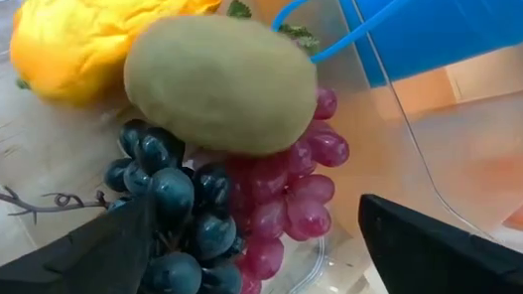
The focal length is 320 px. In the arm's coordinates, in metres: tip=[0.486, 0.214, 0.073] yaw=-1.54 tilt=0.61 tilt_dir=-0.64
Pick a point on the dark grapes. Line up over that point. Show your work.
Dark grapes: at (174, 227)
Spot straight below the gripper: (236, 203)
Gap right in the image: about -0.025 m
Gap up in the image: about -0.008 m
Image right, in the arm's axes = (cos(yaw), sin(yaw)) = (cos(-1.54), sin(-1.54)) = (0.031, -1.000)
Image up, in the arm's axes = (-sin(yaw), cos(yaw)) = (1.000, 0.031)
Move = gap right * image right + gap up * image up = -0.025 * (0.031, -1.000) + (-0.008) * (1.000, 0.031) = (-0.009, 0.025) m
Goal = tip + move = (0.486, 0.214) + (-0.009, 0.025) = (0.477, 0.239) m
Length of the move = sqrt((-0.009)^2 + 0.025^2) = 0.027 m
Lined up already (within 0.02 m)? 0.027 >= 0.02, so no
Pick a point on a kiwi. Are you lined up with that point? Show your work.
Kiwi: at (219, 81)
Spot straight below the gripper: (236, 203)
Gap right in the image: about -0.015 m
Gap up in the image: about 0.040 m
Image right, in the arm's axes = (cos(yaw), sin(yaw)) = (cos(-1.54), sin(-1.54)) = (0.031, -1.000)
Image up, in the arm's axes = (-sin(yaw), cos(yaw)) = (1.000, 0.031)
Move = gap right * image right + gap up * image up = -0.015 * (0.031, -1.000) + 0.040 * (1.000, 0.031) = (0.040, 0.016) m
Goal = tip + move = (0.486, 0.214) + (0.040, 0.016) = (0.526, 0.230) m
Length of the move = sqrt(0.040^2 + 0.016^2) = 0.043 m
Lined up (within 0.02 m)? 0.043 >= 0.02, so no
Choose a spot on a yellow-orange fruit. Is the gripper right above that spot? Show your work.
Yellow-orange fruit: at (108, 23)
Spot straight below the gripper: (236, 203)
Gap right in the image: about -0.050 m
Gap up in the image: about 0.071 m
Image right, in the arm's axes = (cos(yaw), sin(yaw)) = (cos(-1.54), sin(-1.54)) = (0.031, -1.000)
Image up, in the arm's axes = (-sin(yaw), cos(yaw)) = (1.000, 0.031)
Move = gap right * image right + gap up * image up = -0.050 * (0.031, -1.000) + 0.071 * (1.000, 0.031) = (0.069, 0.052) m
Goal = tip + move = (0.486, 0.214) + (0.069, 0.052) = (0.555, 0.266) m
Length of the move = sqrt(0.069^2 + 0.052^2) = 0.086 m
Lined up (within 0.02 m)? 0.086 >= 0.02, so no
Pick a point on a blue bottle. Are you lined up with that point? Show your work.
Blue bottle: at (447, 18)
Spot straight below the gripper: (236, 203)
Gap right in the image: about 0.071 m
Gap up in the image: about 0.071 m
Image right, in the arm's axes = (cos(yaw), sin(yaw)) = (cos(-1.54), sin(-1.54)) = (0.031, -1.000)
Image up, in the arm's axes = (-sin(yaw), cos(yaw)) = (1.000, 0.031)
Move = gap right * image right + gap up * image up = 0.071 * (0.031, -1.000) + 0.071 * (1.000, 0.031) = (0.073, -0.069) m
Goal = tip + move = (0.486, 0.214) + (0.073, -0.069) = (0.559, 0.145) m
Length of the move = sqrt(0.073^2 + (-0.069)^2) = 0.100 m
Lined up (within 0.02 m)? 0.100 >= 0.02, so no
